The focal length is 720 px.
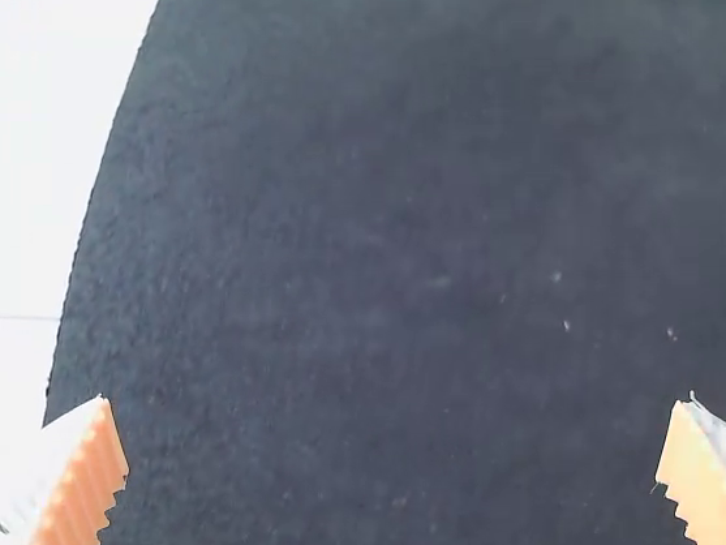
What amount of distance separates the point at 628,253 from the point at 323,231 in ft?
0.607

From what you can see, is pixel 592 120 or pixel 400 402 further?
pixel 592 120

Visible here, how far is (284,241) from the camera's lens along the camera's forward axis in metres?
0.417

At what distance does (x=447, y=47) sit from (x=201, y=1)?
0.205 metres

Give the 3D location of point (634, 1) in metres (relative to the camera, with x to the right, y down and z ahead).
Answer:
(0.231, -0.238, 0.544)

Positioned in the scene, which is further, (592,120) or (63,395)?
(592,120)

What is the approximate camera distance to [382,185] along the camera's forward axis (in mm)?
437

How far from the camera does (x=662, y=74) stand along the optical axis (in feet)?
1.630

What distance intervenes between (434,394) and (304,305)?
0.285ft

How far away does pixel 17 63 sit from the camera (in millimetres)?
528

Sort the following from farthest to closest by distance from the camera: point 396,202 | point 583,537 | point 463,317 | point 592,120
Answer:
point 592,120 > point 396,202 > point 463,317 > point 583,537

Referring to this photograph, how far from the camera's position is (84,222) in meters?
0.426

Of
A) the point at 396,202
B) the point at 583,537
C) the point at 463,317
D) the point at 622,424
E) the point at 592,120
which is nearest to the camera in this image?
the point at 583,537

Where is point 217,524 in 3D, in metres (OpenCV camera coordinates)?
(-0.075, 0.126, 0.337)

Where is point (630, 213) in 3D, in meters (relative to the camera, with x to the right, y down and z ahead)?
(0.169, -0.039, 0.430)

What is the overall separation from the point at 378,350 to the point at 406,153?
13.6 centimetres

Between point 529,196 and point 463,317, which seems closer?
point 463,317

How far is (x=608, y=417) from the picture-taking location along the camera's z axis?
1.196 feet

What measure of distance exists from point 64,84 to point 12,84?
60mm

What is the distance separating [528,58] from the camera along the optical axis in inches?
19.61

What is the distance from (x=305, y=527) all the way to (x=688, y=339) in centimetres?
24.3

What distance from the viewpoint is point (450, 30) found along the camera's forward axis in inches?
20.13

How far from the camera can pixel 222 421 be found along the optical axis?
36.4cm
